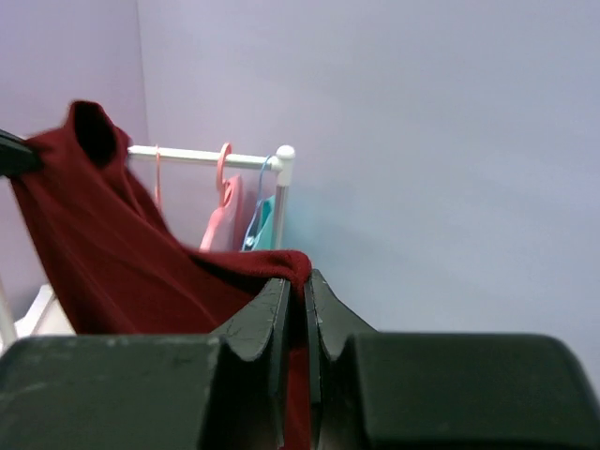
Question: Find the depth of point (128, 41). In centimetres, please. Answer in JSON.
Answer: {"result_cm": 82.3}

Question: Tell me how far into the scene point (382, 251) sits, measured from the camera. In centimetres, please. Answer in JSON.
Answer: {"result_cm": 76.3}

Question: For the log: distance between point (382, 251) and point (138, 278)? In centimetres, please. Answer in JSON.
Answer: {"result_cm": 61.8}

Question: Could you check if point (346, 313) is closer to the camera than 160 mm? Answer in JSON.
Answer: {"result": true}

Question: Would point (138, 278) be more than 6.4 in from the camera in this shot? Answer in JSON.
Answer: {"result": true}

